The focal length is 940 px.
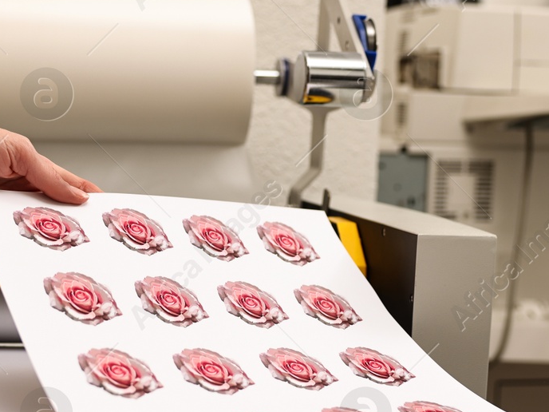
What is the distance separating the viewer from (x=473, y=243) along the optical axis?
2.76ft

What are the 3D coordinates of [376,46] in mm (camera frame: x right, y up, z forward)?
(117, 185, 1121)

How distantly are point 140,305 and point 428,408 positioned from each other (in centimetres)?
24

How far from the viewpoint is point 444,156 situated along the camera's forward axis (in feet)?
6.10

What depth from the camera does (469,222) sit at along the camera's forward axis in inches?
73.0

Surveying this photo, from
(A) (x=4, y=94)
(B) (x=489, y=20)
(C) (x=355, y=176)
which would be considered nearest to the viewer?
(A) (x=4, y=94)

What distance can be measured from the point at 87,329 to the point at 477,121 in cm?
128

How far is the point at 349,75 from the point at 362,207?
0.49ft

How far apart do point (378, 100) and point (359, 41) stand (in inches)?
15.5

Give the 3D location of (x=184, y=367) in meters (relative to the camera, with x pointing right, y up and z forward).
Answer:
(-0.07, -0.12, 0.71)

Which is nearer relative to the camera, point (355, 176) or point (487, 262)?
point (487, 262)

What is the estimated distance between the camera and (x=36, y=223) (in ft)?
2.54

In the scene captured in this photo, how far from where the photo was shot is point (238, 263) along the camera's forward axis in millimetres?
848

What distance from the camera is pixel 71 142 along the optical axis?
1.05 m

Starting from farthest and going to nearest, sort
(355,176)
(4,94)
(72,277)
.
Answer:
(355,176), (4,94), (72,277)

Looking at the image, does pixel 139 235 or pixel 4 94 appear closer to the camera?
pixel 139 235

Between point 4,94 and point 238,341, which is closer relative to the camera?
point 238,341

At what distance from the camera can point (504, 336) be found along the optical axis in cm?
177

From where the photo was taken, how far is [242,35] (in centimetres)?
107

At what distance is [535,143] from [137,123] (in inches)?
41.9

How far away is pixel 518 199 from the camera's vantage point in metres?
1.88

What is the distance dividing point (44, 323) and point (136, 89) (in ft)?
1.35

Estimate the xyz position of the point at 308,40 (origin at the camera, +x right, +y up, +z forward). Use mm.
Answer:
(50, 252, 1461)
